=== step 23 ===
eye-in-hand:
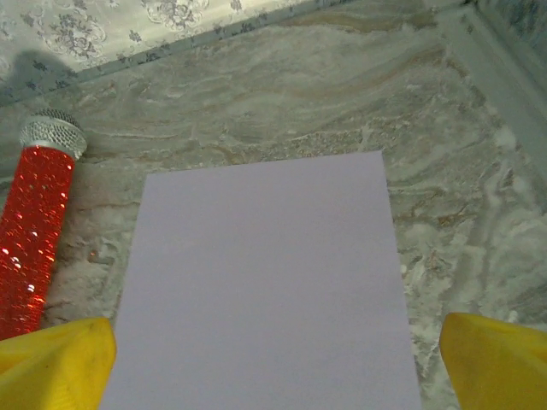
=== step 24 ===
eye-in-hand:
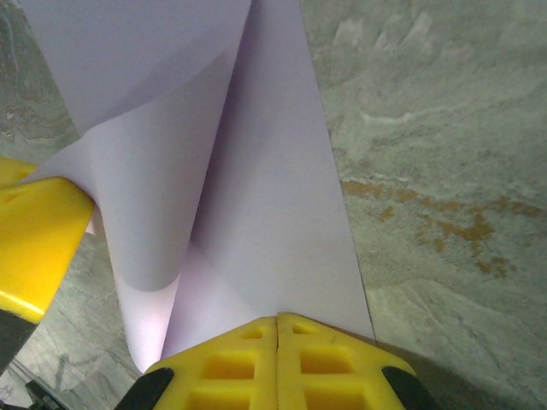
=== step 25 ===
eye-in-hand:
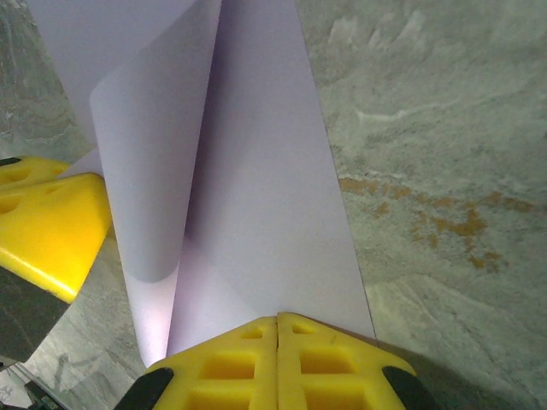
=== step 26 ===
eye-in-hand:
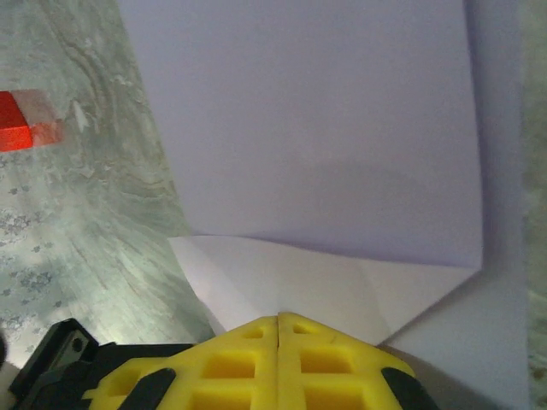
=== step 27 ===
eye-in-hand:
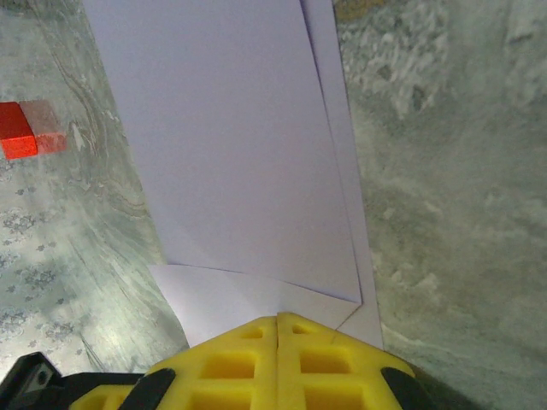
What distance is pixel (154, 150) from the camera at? Approximately 0.126 m.
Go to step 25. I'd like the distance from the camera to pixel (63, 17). About 0.111 m from the camera.
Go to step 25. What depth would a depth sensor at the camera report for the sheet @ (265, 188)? Around 0.080 m.
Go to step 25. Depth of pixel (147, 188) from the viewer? About 0.081 m.
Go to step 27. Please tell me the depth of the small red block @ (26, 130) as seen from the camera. Roughly 0.358 m from the viewpoint.
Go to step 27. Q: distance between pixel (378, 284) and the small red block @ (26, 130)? That's roughly 0.423 m.
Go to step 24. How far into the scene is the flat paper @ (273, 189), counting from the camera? 0.078 m from the camera.
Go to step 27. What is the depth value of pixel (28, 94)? Approximately 0.311 m.
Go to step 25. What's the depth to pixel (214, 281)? Estimated at 0.104 m.
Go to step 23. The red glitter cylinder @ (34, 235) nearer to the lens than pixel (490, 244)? No.
